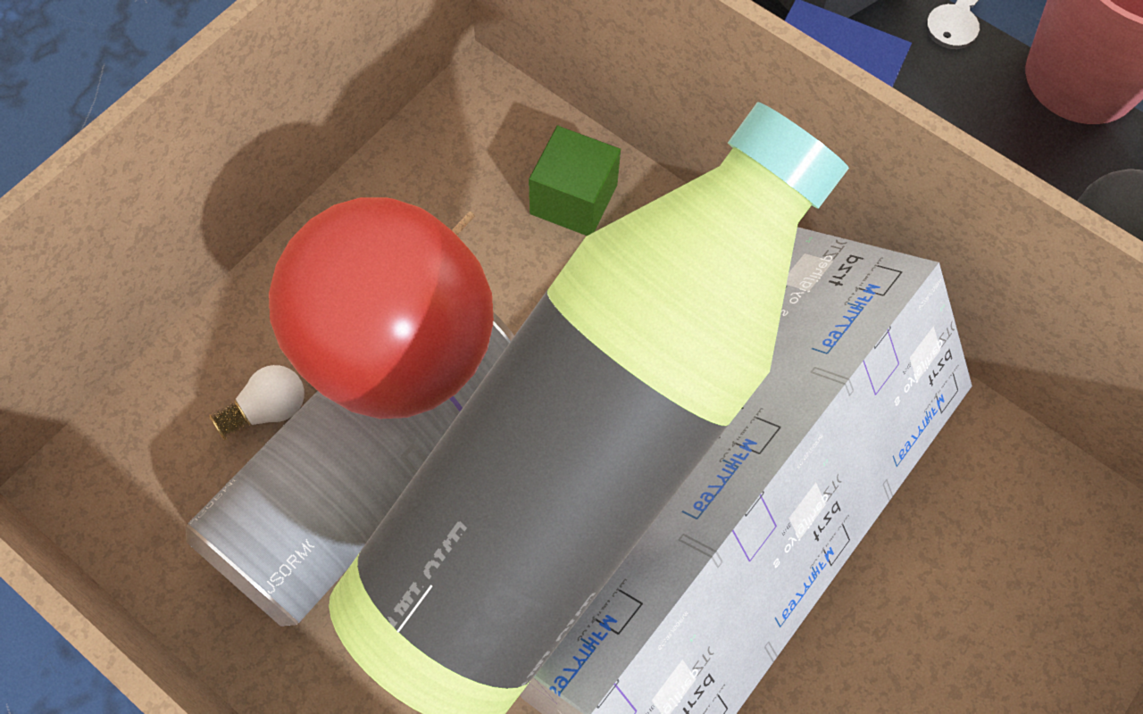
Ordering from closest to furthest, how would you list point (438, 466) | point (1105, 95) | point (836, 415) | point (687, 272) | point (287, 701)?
point (687, 272) < point (438, 466) < point (836, 415) < point (287, 701) < point (1105, 95)

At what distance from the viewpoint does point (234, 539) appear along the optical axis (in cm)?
38.9

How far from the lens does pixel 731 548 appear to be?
0.353m

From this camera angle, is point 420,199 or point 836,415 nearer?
point 836,415

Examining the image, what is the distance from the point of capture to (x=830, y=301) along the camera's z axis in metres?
0.398

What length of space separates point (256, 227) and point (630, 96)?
16.8 cm

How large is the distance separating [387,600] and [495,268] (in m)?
0.211

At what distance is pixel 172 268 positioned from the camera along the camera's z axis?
455 mm

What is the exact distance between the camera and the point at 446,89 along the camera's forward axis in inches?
20.89

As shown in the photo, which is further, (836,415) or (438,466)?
(836,415)

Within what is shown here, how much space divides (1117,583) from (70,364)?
41.0 cm

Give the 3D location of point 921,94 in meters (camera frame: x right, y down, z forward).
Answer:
(0.163, -0.122, 0.534)

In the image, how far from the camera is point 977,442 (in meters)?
0.464

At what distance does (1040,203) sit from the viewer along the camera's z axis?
37.5 centimetres

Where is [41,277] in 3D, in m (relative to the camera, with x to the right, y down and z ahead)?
(-0.183, -0.028, 0.395)

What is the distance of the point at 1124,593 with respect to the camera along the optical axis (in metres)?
0.440

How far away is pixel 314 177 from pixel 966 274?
0.273 metres
